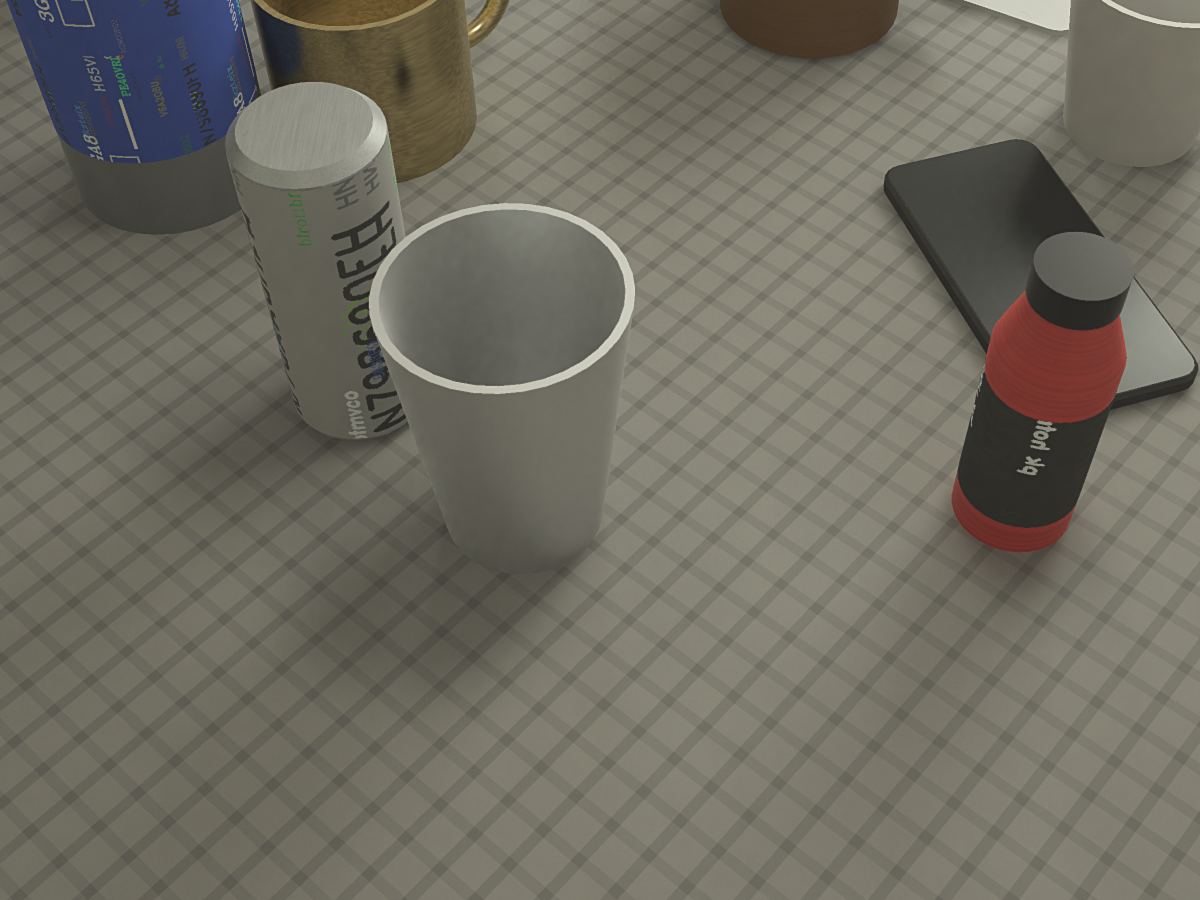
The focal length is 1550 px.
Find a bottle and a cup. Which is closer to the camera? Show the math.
Bottle: pixel (1044, 395), depth ≈ 48.9 cm
Cup: pixel (504, 330), depth ≈ 54.4 cm
Comparison: 48.9 < 54.4
Answer: bottle
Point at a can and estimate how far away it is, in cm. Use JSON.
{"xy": [322, 245], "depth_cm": 51.0}
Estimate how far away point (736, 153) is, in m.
0.693
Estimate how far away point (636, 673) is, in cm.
52.6
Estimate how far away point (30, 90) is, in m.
0.734
